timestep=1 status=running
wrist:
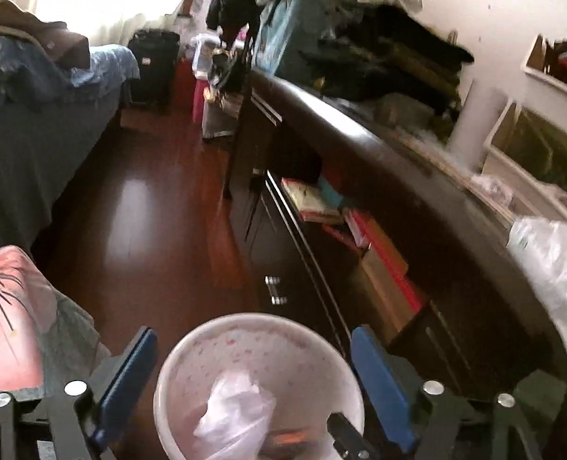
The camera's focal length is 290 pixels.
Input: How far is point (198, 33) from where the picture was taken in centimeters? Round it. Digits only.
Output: 215
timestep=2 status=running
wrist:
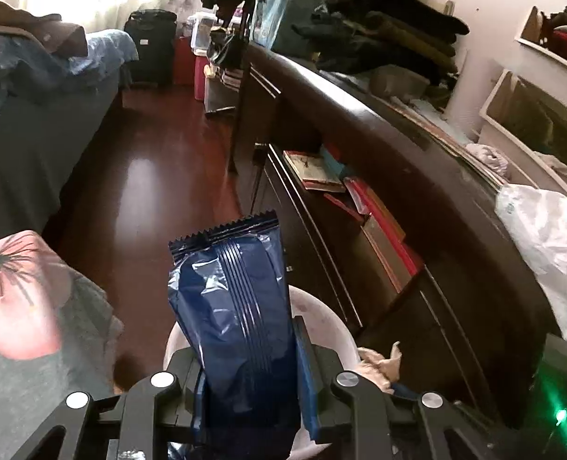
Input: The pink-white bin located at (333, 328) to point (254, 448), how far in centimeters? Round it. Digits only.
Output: 27
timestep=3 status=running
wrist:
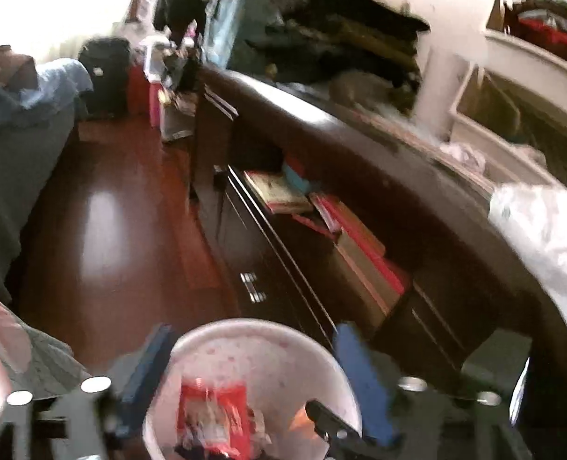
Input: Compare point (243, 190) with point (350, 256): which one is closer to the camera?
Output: point (350, 256)
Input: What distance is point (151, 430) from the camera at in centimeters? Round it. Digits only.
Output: 18
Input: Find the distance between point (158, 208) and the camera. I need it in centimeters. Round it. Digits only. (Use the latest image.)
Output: 119
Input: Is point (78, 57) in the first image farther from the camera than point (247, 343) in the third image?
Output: Yes.
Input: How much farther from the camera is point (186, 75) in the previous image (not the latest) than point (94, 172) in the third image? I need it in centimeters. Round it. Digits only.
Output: 86
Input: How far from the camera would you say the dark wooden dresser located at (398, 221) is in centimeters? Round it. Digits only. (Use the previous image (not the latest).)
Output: 35
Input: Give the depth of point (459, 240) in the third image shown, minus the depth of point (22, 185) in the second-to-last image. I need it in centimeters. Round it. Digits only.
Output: -23
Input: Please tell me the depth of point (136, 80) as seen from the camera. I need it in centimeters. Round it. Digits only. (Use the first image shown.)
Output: 193
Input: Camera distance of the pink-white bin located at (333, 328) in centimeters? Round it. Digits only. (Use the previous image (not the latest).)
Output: 34
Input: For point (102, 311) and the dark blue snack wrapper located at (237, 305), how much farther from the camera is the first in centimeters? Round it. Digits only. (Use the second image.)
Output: 22
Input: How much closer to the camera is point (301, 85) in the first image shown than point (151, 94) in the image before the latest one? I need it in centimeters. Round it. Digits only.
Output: 134
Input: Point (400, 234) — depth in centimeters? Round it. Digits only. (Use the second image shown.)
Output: 44
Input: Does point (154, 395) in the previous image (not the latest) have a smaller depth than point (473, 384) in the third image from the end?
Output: Yes.
